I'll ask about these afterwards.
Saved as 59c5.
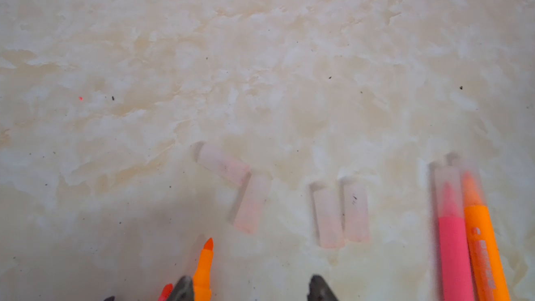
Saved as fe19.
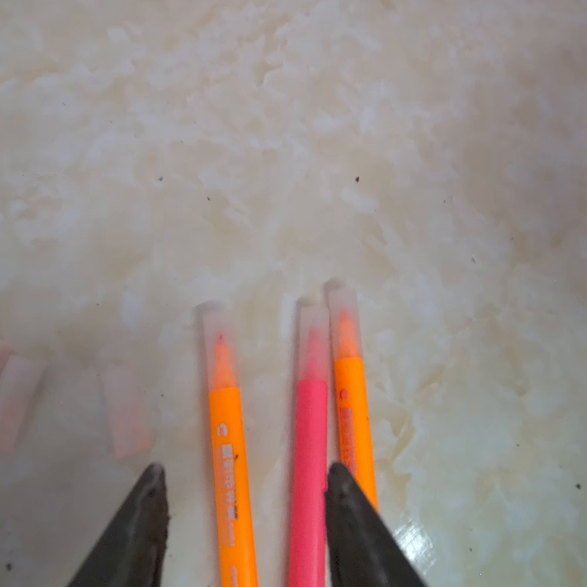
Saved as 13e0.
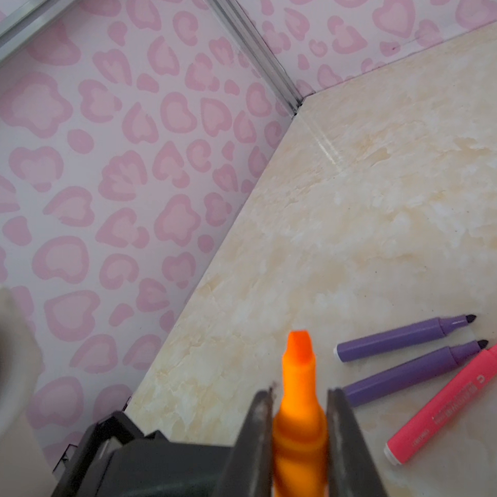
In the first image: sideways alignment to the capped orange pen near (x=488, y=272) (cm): 15.6 right
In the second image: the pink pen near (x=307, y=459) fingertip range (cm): 10.1
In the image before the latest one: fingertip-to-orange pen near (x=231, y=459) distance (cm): 8.8
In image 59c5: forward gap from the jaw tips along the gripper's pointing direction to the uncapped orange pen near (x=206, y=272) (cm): 5.0
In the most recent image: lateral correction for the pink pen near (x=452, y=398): right
